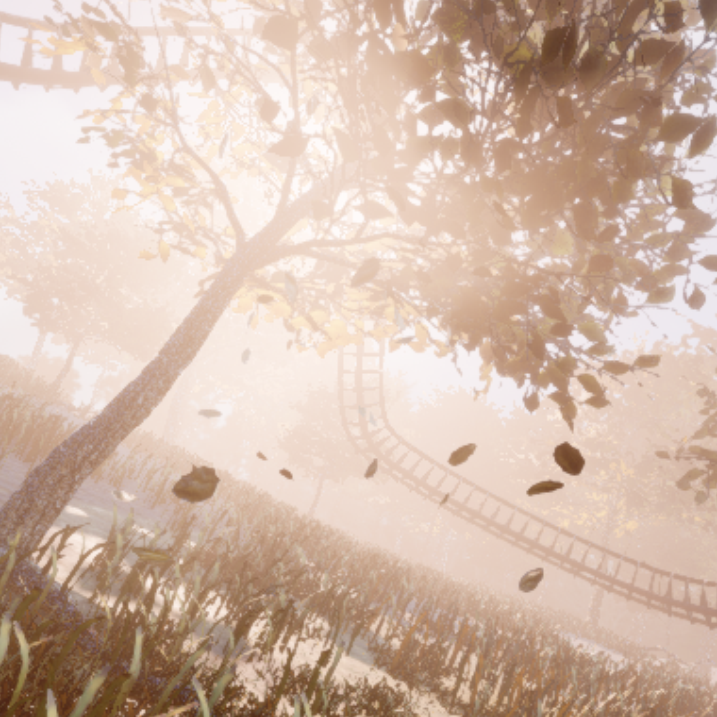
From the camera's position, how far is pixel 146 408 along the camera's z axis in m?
8.44

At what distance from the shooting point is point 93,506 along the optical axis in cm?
1424

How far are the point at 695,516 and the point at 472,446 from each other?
1871 inches

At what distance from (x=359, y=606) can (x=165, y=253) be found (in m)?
10.4

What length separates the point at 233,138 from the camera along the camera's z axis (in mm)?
13388

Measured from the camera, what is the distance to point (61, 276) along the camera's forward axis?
1537 inches

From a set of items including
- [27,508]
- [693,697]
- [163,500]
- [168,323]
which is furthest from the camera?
[168,323]

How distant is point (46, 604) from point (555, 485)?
19.2ft

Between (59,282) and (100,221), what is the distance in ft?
42.1

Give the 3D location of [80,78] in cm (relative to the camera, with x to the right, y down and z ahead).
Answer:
(-870, -885, 1979)

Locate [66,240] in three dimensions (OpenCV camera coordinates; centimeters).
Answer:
(-1738, -711, 3773)

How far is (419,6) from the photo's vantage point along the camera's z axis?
986 centimetres

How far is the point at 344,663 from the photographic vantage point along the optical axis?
37.3ft

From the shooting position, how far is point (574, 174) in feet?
21.7

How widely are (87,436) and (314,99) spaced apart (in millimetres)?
5117

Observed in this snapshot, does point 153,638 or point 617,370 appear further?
point 617,370

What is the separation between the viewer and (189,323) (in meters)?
8.96

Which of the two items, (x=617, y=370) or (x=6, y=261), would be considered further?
(x=6, y=261)

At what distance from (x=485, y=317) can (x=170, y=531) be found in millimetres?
9663

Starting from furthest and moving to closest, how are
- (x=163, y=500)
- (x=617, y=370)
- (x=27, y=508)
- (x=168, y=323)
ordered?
(x=168, y=323), (x=163, y=500), (x=617, y=370), (x=27, y=508)

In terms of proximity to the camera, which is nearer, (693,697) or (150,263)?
(693,697)

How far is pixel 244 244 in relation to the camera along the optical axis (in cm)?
950

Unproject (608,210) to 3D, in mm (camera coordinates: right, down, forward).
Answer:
(2870, -1694, 6716)
